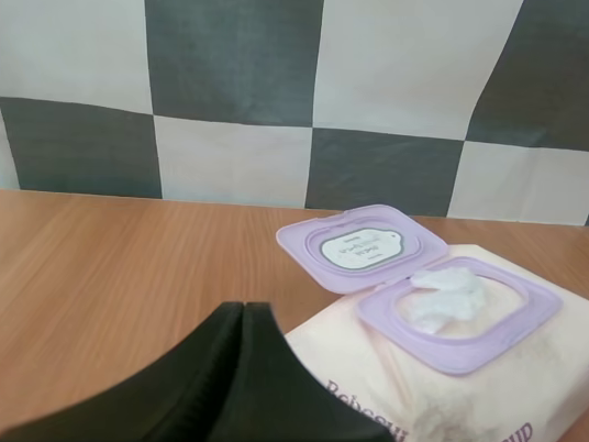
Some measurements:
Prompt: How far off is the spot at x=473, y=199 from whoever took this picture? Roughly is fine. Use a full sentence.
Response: The camera sees the spot at x=473, y=199 at a depth of 450 mm.

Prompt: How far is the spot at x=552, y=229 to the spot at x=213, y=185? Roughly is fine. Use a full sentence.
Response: The Euclidean distance from the spot at x=552, y=229 to the spot at x=213, y=185 measures 363 mm.

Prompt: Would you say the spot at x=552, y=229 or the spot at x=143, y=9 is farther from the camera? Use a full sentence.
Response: Depth comparison of the spot at x=552, y=229 and the spot at x=143, y=9: the farther is the spot at x=552, y=229.

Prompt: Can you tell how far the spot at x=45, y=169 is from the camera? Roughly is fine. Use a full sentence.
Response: The photo places the spot at x=45, y=169 at a depth of 441 mm.

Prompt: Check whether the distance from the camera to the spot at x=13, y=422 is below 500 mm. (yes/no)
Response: Yes.

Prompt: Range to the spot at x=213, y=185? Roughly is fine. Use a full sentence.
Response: The camera's distance to the spot at x=213, y=185 comes out to 446 mm.

